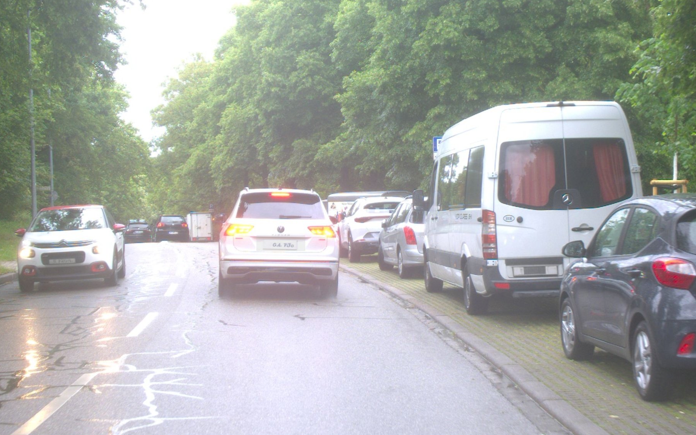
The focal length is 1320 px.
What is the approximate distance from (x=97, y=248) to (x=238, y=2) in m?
48.4

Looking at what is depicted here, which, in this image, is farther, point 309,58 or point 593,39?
point 309,58

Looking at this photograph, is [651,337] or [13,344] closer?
[651,337]

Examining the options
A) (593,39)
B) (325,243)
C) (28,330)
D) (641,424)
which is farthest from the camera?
(593,39)

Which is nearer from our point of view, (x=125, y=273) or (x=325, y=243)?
(x=325, y=243)

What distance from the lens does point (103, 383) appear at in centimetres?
1080

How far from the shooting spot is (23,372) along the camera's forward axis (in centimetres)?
1176

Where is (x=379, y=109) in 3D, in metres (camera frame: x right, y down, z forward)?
(0.99, -3.37, 41.41)

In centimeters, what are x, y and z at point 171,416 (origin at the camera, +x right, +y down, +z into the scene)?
(-122, 137, 915)

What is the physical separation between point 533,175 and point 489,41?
26460 mm

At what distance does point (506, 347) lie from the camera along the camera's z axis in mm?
13524

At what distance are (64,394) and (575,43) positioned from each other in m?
30.2

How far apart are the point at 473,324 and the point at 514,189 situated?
5.86ft

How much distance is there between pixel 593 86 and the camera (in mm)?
37204

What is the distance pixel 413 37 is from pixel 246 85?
35.1m

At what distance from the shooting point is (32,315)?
18.1 metres

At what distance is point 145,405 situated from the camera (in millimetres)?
9554

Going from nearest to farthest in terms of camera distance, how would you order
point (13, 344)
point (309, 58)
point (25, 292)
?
point (13, 344) → point (25, 292) → point (309, 58)

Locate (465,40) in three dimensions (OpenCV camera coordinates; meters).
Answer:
(3.30, -4.95, 37.09)

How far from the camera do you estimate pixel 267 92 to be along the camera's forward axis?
231 ft

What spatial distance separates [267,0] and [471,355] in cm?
6086

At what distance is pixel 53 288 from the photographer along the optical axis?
2401cm

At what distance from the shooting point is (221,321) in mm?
16091
